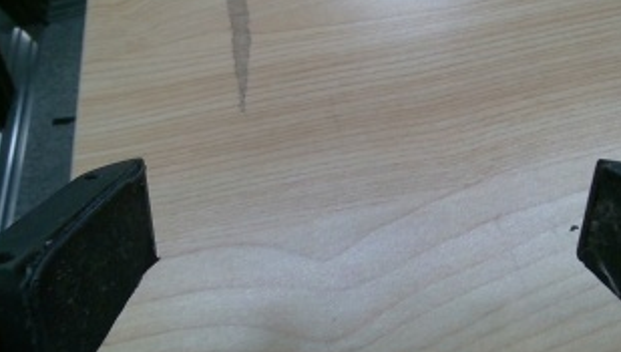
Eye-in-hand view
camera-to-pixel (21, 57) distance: 1006 mm
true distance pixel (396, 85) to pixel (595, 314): 101 mm
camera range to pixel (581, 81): 158 mm
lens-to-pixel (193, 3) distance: 206 mm
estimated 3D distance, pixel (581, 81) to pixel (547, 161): 38 mm
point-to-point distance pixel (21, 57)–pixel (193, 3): 1025 mm
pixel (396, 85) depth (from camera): 170 mm
